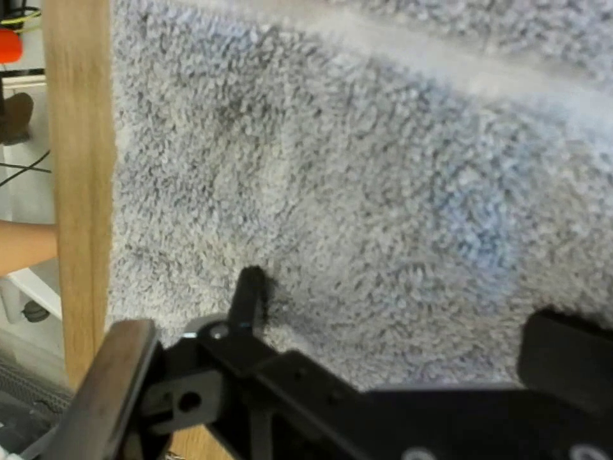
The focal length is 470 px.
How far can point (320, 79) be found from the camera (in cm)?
13.2

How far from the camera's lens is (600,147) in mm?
107

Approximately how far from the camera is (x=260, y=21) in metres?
0.13

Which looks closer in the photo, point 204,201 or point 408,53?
point 408,53

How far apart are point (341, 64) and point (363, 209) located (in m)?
0.04

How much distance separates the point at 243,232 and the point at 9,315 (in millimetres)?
1577

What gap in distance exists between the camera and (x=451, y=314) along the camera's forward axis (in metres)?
0.14

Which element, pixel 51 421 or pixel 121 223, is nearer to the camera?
pixel 121 223

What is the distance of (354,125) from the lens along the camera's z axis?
0.13m

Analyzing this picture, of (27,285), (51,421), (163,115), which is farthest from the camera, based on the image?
(51,421)

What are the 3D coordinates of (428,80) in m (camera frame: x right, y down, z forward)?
(0.031, -0.038, 0.119)

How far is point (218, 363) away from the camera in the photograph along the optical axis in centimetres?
10.4

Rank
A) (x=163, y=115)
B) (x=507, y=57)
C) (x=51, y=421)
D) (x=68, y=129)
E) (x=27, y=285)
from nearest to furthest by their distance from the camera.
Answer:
(x=507, y=57), (x=163, y=115), (x=68, y=129), (x=27, y=285), (x=51, y=421)

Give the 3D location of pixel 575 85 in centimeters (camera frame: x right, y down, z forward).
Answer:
(6.2, -3.3, 10.7)

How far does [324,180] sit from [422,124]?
0.03 m

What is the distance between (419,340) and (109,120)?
0.440ft

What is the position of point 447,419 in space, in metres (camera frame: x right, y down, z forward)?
(0.025, 0.034, 0.083)

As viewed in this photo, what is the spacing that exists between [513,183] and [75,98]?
156 mm

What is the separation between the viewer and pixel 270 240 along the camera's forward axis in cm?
15.8

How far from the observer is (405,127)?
4.92 inches

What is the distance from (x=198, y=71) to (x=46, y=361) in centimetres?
158.9

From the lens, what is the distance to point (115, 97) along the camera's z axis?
16.9 cm

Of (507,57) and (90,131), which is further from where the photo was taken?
(90,131)
